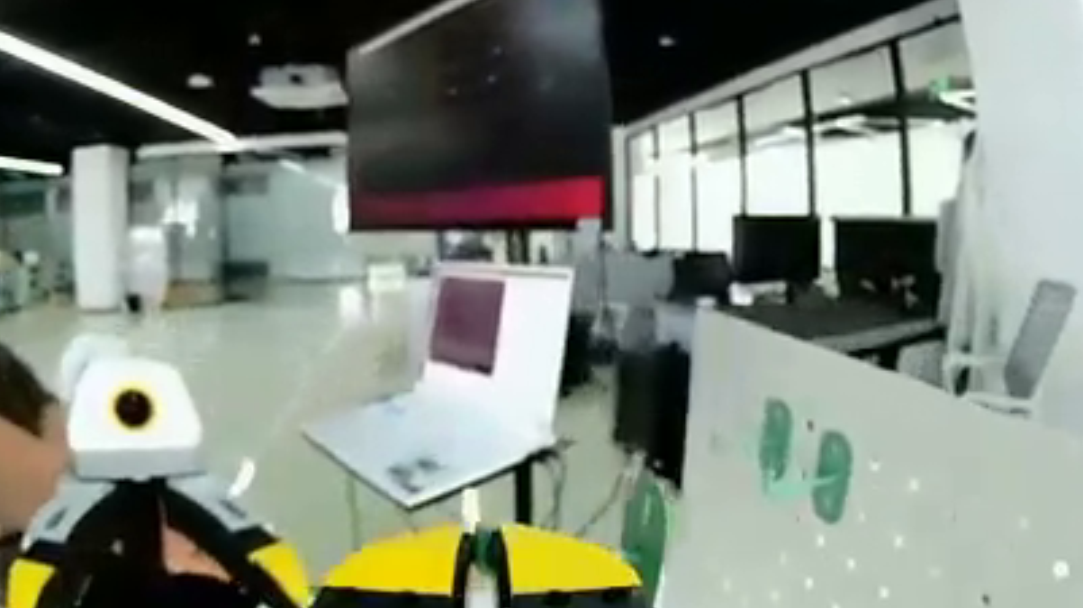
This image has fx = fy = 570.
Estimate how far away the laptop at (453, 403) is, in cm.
79.5
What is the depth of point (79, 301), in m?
5.793
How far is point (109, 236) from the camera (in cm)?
576.5
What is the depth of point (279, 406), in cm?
359.8
